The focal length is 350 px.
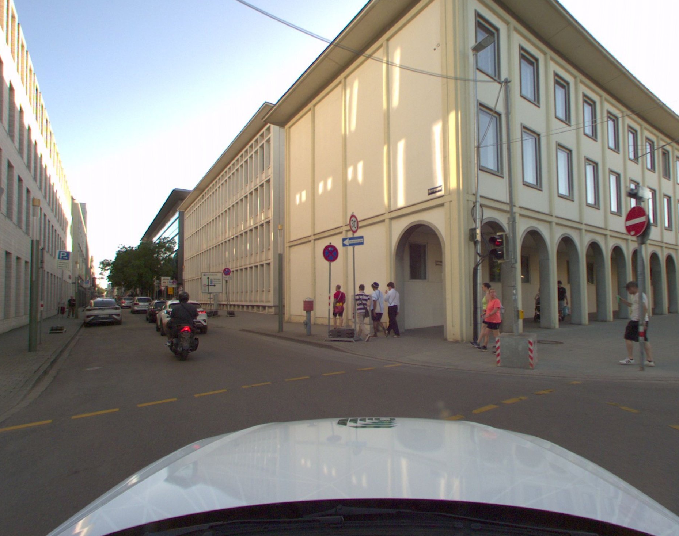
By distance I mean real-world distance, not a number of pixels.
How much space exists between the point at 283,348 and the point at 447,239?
231 inches

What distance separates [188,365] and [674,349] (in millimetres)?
11520

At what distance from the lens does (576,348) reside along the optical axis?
27.5ft

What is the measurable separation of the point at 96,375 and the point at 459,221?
9.61 meters

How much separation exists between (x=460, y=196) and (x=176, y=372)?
342 inches

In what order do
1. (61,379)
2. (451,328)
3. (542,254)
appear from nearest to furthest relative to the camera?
(61,379)
(451,328)
(542,254)

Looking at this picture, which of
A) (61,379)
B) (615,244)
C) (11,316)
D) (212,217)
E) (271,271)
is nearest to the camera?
(61,379)

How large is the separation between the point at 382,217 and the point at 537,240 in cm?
607

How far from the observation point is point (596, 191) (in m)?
15.9

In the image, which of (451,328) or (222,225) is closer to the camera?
(451,328)

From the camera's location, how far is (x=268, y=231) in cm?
2846

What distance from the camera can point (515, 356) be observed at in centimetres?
696

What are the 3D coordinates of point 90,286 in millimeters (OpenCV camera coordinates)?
(-30101, 2329, 45047)

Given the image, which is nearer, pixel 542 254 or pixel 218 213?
pixel 542 254

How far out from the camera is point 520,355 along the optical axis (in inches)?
271

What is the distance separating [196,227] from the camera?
50.6 m

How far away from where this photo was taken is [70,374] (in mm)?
7838

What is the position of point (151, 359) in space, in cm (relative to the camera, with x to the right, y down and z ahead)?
(-476, 232, 928)

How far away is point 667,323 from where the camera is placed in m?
13.7

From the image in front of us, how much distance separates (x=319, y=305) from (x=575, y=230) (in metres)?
11.7

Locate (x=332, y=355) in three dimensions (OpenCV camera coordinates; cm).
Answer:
(-17, 223, 903)

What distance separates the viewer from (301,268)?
1874cm

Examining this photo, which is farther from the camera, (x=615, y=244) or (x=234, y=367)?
(x=615, y=244)
